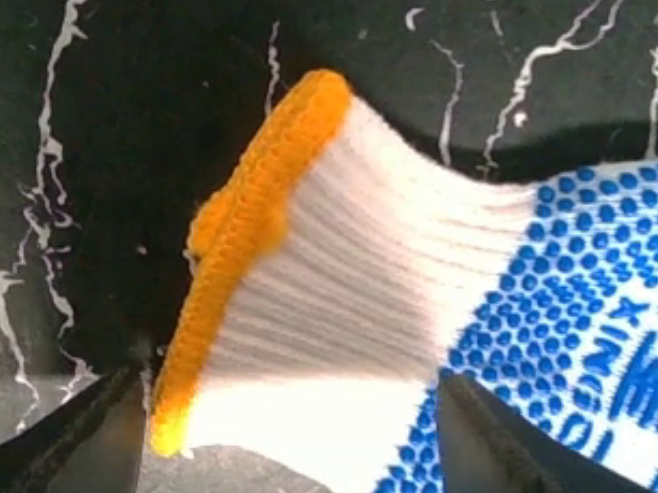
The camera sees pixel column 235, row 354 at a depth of fourteen centimetres.
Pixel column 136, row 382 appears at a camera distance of fourteen centimetres.
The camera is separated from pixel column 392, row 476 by sixteen centimetres.
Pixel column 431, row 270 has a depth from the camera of fifteen centimetres.
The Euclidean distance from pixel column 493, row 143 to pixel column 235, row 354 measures six centimetres.
